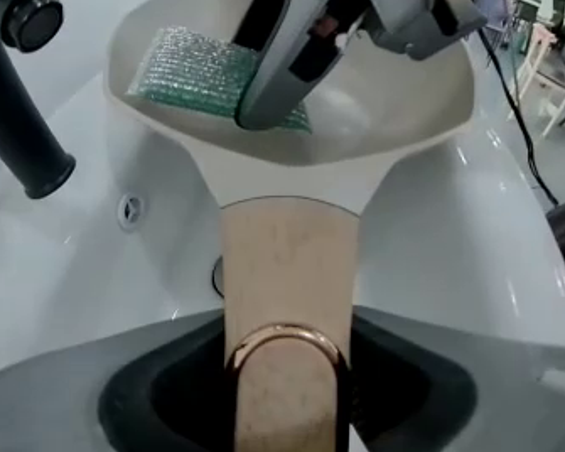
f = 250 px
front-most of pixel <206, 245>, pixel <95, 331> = Pixel <95, 331>
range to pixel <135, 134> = 19.0 centimeters
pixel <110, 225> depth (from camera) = 16.5 centimeters
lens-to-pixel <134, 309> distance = 18.1 centimeters
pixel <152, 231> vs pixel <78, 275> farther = Pixel <152, 231>
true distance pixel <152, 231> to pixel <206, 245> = 5.5 centimeters
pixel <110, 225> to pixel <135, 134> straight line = 8.2 centimeters
